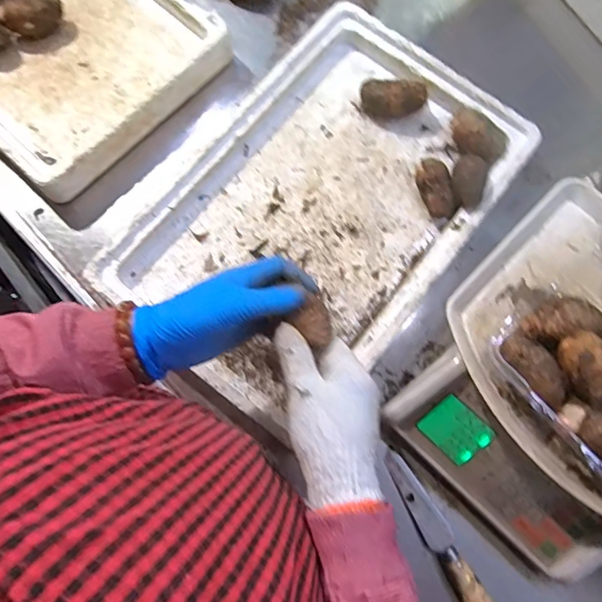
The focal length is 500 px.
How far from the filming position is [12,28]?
0.626 metres

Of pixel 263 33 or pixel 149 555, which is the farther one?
pixel 263 33

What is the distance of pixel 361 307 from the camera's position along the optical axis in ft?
1.842

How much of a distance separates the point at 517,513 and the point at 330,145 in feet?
1.487

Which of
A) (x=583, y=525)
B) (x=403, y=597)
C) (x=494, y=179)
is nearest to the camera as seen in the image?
(x=403, y=597)

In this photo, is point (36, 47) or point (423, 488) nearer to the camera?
point (423, 488)

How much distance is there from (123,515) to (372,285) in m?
0.401

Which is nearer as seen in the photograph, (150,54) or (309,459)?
(309,459)

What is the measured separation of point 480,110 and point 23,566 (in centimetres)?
62.3

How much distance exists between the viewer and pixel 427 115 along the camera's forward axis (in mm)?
626

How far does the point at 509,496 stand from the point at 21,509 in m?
0.453

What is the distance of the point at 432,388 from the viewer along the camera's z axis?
1.600ft

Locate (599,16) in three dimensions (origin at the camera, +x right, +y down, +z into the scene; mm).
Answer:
(393, -375, 689)

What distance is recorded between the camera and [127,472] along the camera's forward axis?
0.802ft

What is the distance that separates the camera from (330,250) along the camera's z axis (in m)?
0.579

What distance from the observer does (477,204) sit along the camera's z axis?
22.31 inches

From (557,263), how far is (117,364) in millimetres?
399

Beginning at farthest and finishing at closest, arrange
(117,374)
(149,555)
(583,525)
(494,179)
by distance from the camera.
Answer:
(494,179), (583,525), (117,374), (149,555)

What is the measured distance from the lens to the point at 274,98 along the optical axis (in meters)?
0.605

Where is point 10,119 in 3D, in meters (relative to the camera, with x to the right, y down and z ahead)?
(-0.355, -0.221, 0.608)

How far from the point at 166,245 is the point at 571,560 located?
0.521 m

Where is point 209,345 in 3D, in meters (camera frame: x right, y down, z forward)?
(-0.071, 0.034, 0.386)

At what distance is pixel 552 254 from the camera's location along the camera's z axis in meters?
0.481
